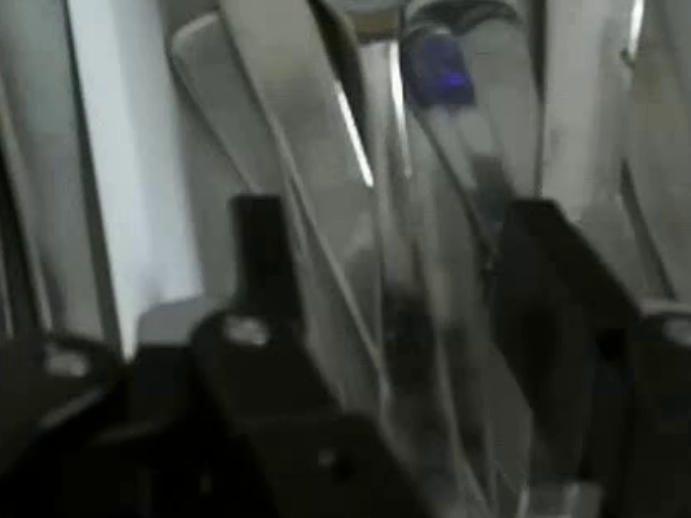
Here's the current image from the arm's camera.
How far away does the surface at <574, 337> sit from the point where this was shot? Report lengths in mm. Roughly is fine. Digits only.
143

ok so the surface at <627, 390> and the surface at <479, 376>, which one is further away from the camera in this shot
surface at <479, 376>

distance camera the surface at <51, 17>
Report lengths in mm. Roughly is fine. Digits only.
200

